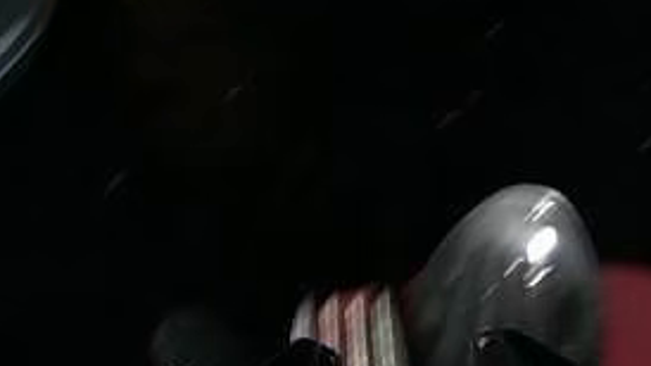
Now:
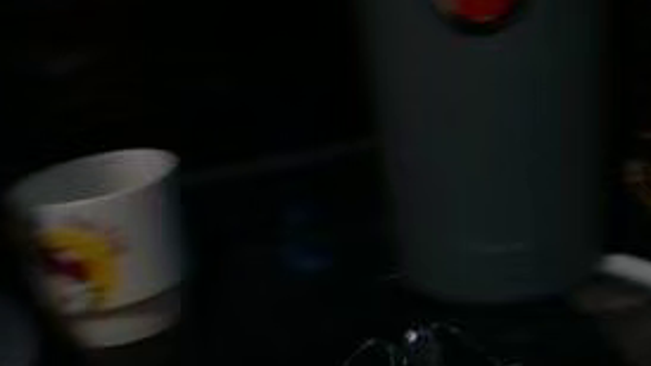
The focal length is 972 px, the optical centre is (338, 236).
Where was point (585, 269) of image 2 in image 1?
out of view
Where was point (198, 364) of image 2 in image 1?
[263, 21]
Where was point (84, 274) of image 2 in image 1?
out of view
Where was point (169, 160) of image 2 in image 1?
out of view
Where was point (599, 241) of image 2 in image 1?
out of view
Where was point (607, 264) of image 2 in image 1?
out of view
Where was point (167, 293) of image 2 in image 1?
out of view
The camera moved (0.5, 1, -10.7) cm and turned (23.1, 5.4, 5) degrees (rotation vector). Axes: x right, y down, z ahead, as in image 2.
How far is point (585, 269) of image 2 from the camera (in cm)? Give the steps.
In image 1: out of view, so can't triangulate
Depth by eye: about 48.3 cm
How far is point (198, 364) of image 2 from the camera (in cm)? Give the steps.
In image 1: (263, 21)
Lens distortion: small
Corrected for the turn = (263, 21) rotated by (-23.1, -5.4, -5) degrees = (168, 430)
Parallax in y = 430 - 364 = 66 px
Pixels from centre = 430 - 236 = 194 px
Depth = (focal length * move down - pixels from centre * move ahead) / parallax = (972 * 1 - 194 * (-10.7)) / 66 = (972 - (-2075.8)) / 66 = 3047.8 / 66 = 46.2 cm
